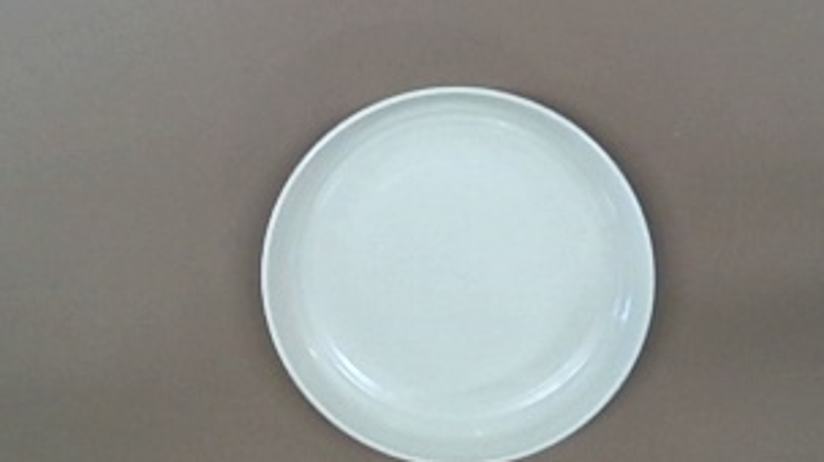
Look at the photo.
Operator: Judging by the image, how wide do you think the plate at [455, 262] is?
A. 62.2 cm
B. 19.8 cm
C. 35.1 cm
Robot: B
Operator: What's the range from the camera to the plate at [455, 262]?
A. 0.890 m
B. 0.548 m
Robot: B
